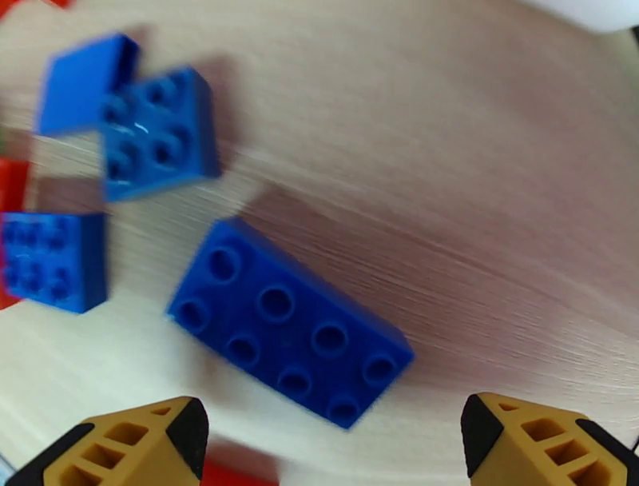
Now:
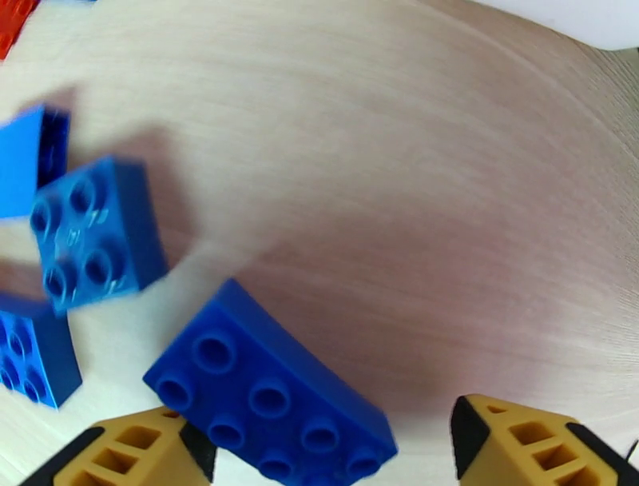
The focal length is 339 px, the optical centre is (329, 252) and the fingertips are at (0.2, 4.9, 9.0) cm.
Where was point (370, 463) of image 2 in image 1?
[387, 366]
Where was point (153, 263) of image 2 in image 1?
[210, 162]
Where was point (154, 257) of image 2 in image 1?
[211, 159]
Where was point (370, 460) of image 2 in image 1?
[386, 362]
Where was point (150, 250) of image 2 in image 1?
[209, 150]
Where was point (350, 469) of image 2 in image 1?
[367, 373]
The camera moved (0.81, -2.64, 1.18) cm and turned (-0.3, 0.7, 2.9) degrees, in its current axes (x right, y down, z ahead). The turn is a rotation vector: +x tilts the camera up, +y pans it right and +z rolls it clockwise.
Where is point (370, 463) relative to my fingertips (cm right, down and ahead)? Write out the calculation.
In image 1: (387, 366)
Lens distortion: too large to triangulate
Estimated depth ≈ 7.5 cm
Right of the camera ≈ 1.1 cm
Down from the camera ≈ 5.6 cm
Offset = (right, down, depth) − fingertips = (1.1, 5.6, 7.5) − (0.2, 4.9, 9.0) = (0.9, 0.7, -1.5) cm
Between the fingers? yes
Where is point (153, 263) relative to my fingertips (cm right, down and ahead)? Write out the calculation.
In image 1: (210, 162)
Lens distortion: too large to triangulate
Estimated depth ≈ 7.5 cm
Right of the camera ≈ -4.4 cm
Down from the camera ≈ 0.3 cm
Offset = (right, down, depth) − fingertips = (-4.4, 0.3, 7.5) − (0.2, 4.9, 9.0) = (-4.6, -4.6, -1.5) cm
Between the fingers? no
